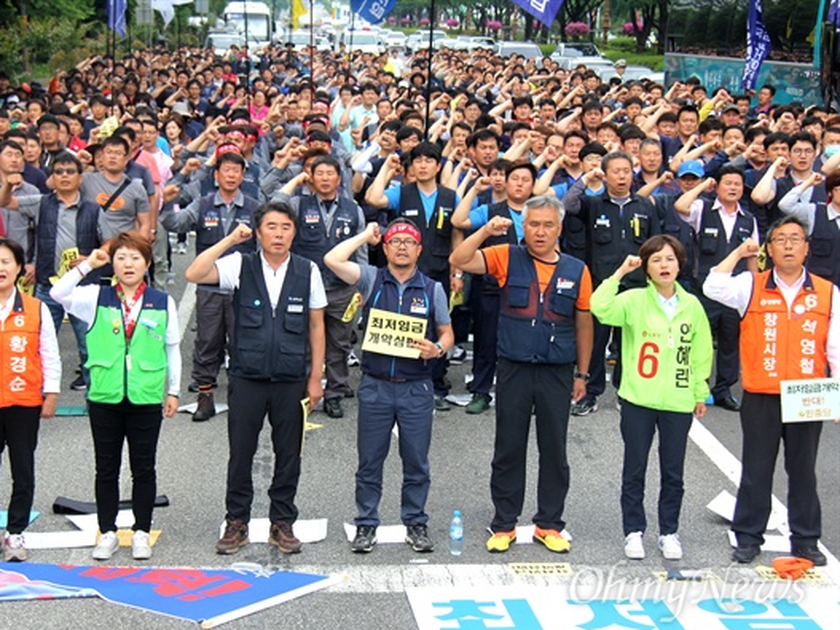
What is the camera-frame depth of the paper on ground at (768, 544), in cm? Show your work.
Edges: (728, 539), (790, 544)
Actual span parallel to the image plane: about 35.2 cm
Span in the image = sqrt((790 - 728)^2 + (544 - 539)^2) = 62 px
Focal length: about 1290 px
Depth = focal length * actual span / span in the image = 1290 * 35.2 / 62 = 732.4 cm
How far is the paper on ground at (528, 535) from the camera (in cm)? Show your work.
Edges: (515, 536), (570, 533)
Actual span parallel to the image plane: about 31.0 cm
Span in the image = sqrt((570 - 515)^2 + (536 - 533)^2) = 55 px
Depth = focal length * actual span / span in the image = 1290 * 31.0 / 55 = 727.1 cm
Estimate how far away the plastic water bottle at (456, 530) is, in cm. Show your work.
Edges: (456, 509), (456, 556)
Actual span parallel to the image plane: about 26.0 cm
Span in the image = 556 - 509 = 47 px
Depth = focal length * actual span / span in the image = 1290 * 26.0 / 47 = 713.6 cm
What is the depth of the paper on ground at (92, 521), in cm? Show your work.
Edges: (64, 517), (132, 510)
Actual span parallel to the image plane: about 39.9 cm
Span in the image = sqrt((132 - 64)^2 + (517 - 510)^2) = 68 px
Depth = focal length * actual span / span in the image = 1290 * 39.9 / 68 = 756.9 cm
